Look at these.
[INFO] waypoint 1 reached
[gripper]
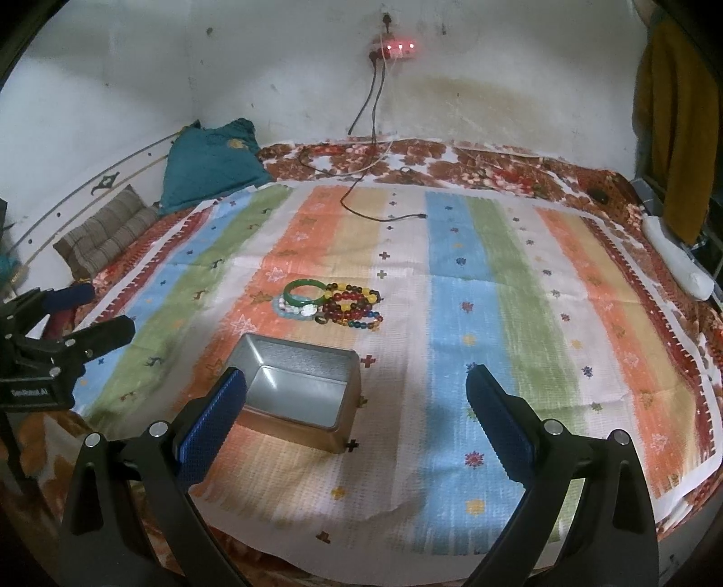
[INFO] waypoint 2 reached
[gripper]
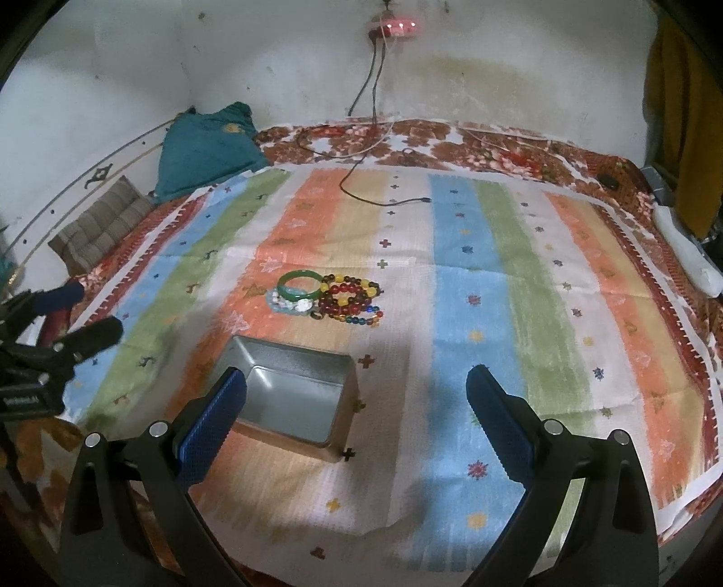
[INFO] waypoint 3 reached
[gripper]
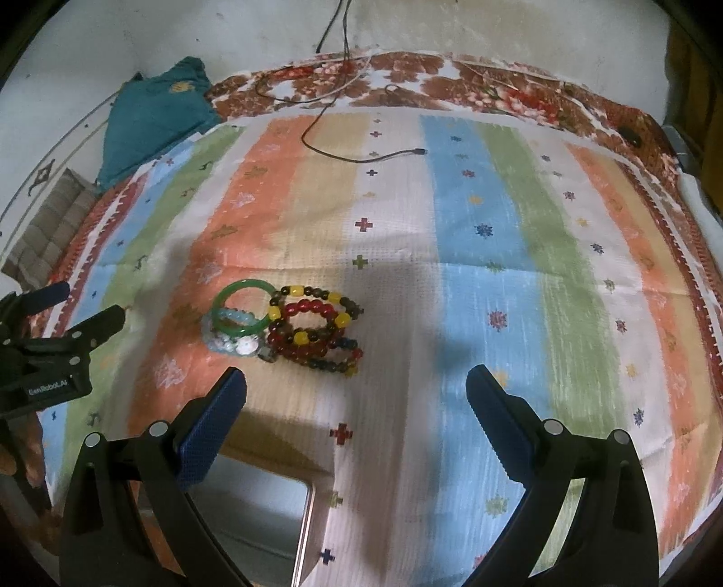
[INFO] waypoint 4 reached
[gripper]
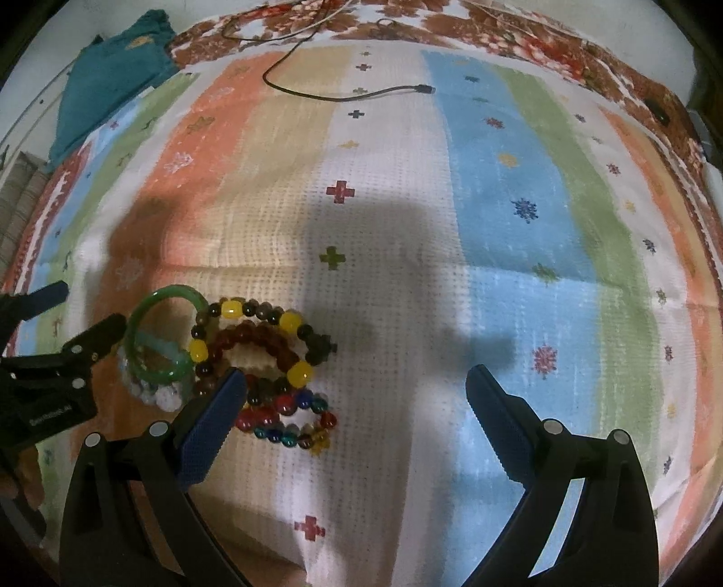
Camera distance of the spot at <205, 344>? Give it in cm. Approx. 14.7 centimeters
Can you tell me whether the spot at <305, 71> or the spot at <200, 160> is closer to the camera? The spot at <200, 160>
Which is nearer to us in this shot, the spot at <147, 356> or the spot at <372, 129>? The spot at <147, 356>
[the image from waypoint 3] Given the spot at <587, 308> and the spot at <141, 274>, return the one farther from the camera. The spot at <141, 274>
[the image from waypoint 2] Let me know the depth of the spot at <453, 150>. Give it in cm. Approx. 76.8 centimeters
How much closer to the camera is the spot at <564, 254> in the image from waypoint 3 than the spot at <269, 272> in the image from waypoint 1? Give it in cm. 21.2 centimeters
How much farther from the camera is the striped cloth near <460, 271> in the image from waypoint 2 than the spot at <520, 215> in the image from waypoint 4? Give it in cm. 22.6 centimeters
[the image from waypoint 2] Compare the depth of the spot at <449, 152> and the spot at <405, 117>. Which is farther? The spot at <405, 117>
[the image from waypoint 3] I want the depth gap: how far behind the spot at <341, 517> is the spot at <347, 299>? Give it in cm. Approx. 9.4 centimeters
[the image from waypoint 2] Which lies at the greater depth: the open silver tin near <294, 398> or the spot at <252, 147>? The spot at <252, 147>
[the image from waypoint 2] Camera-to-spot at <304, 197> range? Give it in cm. Approx. 61.4 centimeters
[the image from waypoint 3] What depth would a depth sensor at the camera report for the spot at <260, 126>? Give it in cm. Approx. 49.4 centimeters
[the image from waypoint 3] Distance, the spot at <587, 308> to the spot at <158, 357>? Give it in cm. Approx. 48.6 centimeters
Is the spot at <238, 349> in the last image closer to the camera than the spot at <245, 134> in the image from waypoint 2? Yes
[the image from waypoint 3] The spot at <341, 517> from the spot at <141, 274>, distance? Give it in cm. Approx. 39.6 centimeters
